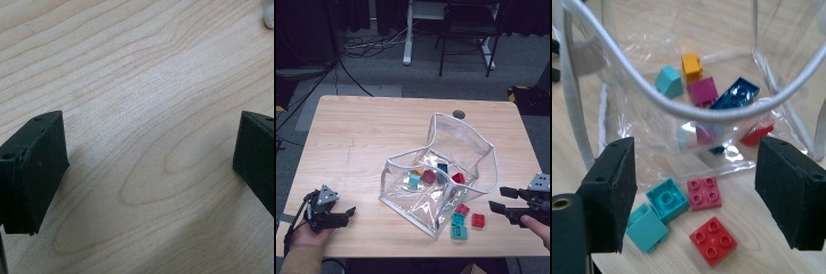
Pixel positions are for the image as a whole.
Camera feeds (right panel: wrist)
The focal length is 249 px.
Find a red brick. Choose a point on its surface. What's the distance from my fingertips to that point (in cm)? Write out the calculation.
Where the fingertips would meet: at (694, 151), depth ≈ 11.2 cm
Red brick: at (713, 240), depth ≈ 22.1 cm
Ahead = object depth - fingertip depth = 22.1 - 11.2 = 10.9 cm
Right of the fingertips ≈ 2.6 cm
Down from the fingertips ≈ 8.6 cm
Distance = √(ahead² + right² + down²) = √(10.9² + 2.6² + 8.6²) = 14.1 cm
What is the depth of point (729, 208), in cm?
25.3
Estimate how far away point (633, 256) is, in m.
0.24
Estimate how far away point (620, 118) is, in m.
0.34
